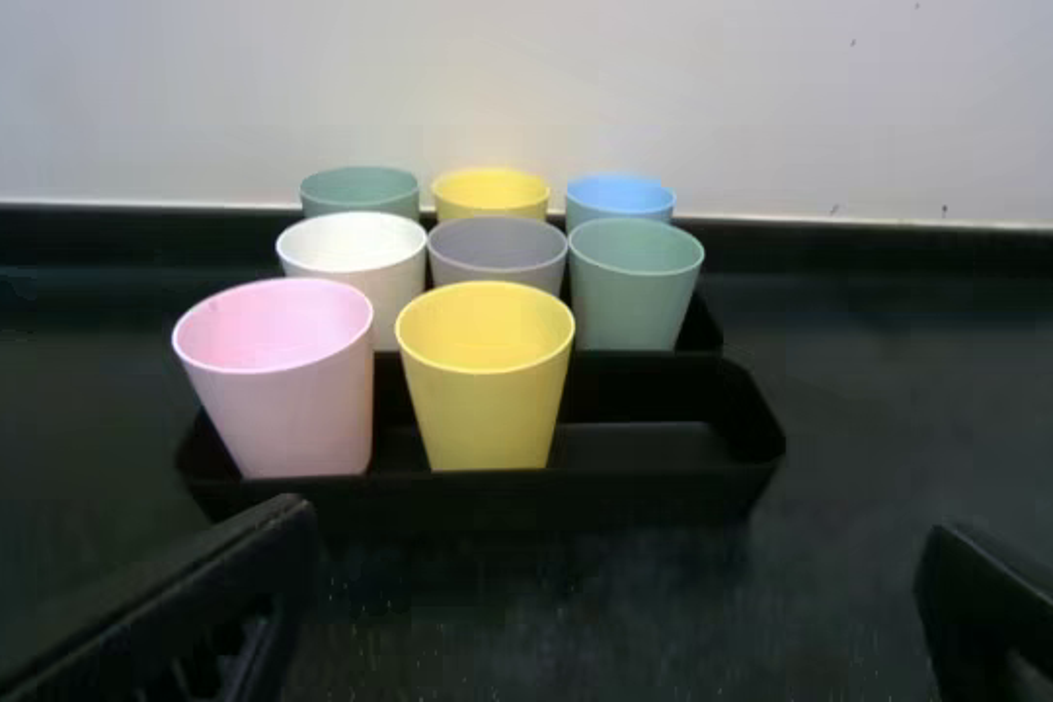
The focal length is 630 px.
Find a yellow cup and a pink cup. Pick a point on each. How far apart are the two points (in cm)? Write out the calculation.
Yellow cup: pixel (484, 330), depth: about 30.0 cm
Pink cup: pixel (275, 340), depth: about 29.0 cm
Gap across the image: about 9.5 cm
Depth gap = 30.0 - 29.0 = 1.0 cm
Total distance = sqrt(gap across the image^2 + depth gap^2) = sqrt(9.5^2 + 1.0^2) = 9.6 cm
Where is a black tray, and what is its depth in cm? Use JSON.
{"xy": [669, 439], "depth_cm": 35.0}
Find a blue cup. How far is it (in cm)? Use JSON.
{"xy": [619, 192], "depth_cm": 44.3}
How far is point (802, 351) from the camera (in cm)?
43.9
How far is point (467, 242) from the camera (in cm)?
37.3
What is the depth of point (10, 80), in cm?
40.8
